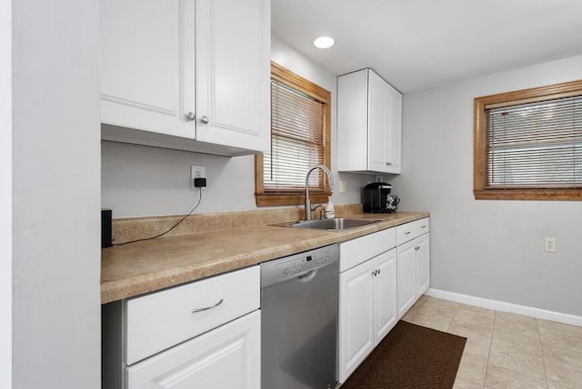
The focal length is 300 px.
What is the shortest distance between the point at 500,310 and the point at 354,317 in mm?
1959

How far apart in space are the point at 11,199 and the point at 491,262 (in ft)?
11.2

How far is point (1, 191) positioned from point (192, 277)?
49 centimetres

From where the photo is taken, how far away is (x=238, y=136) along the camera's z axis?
1397mm

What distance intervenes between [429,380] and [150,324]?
170 cm

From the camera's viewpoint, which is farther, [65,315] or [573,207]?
[573,207]

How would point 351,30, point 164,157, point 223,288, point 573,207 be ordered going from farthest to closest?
1. point 573,207
2. point 351,30
3. point 164,157
4. point 223,288

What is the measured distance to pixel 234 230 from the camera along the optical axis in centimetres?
173

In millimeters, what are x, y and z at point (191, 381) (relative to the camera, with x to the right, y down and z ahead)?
(-284, 537, 855)

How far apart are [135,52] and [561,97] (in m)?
3.23

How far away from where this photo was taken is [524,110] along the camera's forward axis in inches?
105

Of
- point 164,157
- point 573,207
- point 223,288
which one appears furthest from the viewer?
point 573,207

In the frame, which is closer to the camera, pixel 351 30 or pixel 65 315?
pixel 65 315

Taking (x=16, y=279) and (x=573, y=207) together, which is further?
(x=573, y=207)

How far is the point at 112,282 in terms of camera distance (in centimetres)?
69

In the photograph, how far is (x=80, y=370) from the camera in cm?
53

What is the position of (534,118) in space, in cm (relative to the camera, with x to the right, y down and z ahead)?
(218, -68, 263)

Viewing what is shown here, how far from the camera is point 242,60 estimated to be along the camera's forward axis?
1.38 meters

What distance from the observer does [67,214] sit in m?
0.51

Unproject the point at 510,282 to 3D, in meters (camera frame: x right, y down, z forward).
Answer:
(2.04, 0.82, 2.72)

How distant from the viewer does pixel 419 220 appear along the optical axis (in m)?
2.85

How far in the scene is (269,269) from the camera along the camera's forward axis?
1123 mm

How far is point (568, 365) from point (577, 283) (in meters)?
0.90
